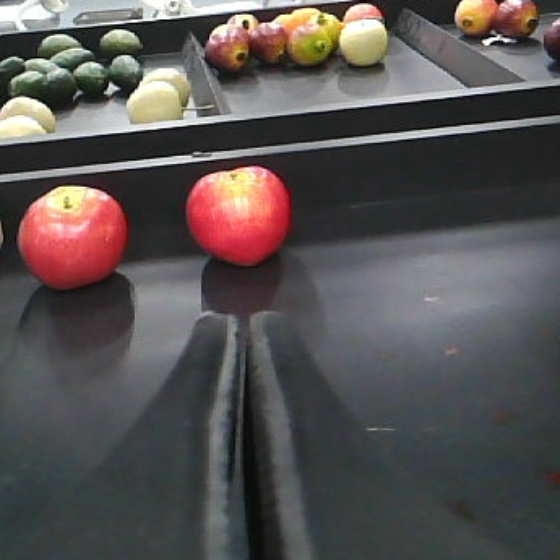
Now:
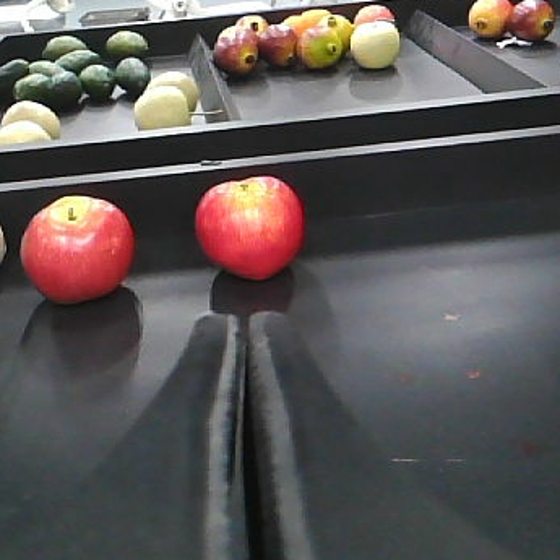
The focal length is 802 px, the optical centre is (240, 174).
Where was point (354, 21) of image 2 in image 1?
[343, 20]
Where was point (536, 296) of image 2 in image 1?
[512, 279]
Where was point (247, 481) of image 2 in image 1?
on the gripper
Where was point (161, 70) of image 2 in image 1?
[154, 67]
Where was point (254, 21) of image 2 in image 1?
[245, 20]
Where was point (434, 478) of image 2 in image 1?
[411, 444]
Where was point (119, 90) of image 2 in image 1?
[112, 86]
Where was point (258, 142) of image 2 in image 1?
[248, 134]
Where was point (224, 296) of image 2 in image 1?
[214, 281]
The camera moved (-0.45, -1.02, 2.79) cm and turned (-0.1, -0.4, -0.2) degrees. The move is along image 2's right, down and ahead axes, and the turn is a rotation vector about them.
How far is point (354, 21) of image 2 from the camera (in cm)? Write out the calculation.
Same point in image 1: (343, 20)
Lens distortion: small
Without the rotation = (343, 20) rotated by (0.1, 0.4, 0.2) degrees = (349, 19)
Shift in x = 349 - 354 = -5 px, too small to triangulate
Depth: about 152.5 cm
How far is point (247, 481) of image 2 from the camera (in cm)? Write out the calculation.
Same point in image 1: it moves with the camera, so can't triangulate
Depth: about 11.0 cm
